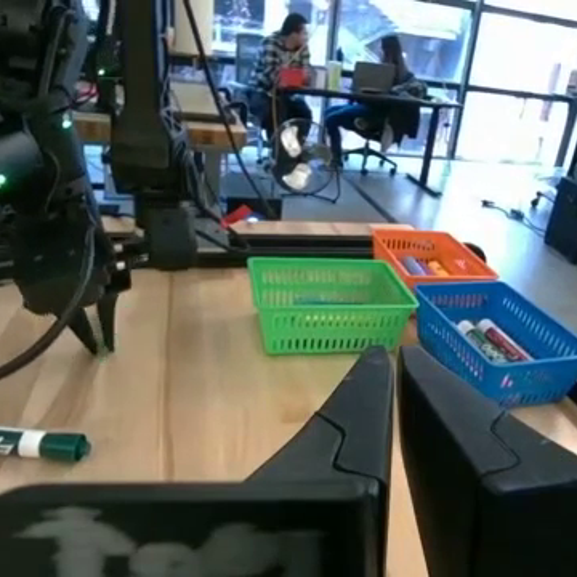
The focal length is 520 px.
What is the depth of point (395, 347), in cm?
50.7
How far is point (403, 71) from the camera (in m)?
3.955
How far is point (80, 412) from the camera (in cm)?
38.0
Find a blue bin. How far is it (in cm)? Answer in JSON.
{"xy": [536, 382], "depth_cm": 43.4}
